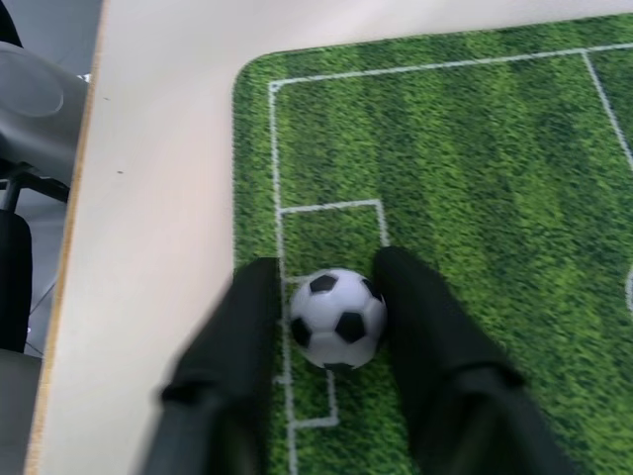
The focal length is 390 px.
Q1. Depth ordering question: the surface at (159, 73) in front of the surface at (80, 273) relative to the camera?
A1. No.

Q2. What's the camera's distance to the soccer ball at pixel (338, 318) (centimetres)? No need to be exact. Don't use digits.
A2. Eight centimetres.

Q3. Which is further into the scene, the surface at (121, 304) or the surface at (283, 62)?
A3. The surface at (283, 62).

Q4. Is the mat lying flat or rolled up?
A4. Lying flat.

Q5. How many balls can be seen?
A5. There is one ball.

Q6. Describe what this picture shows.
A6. Two dark gripper fingers are around a small black and white soccer ball over a green mat printed like a football pitch, on a pale table.

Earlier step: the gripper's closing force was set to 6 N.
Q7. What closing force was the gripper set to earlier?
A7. The gripper's closing force was set to 6 N.

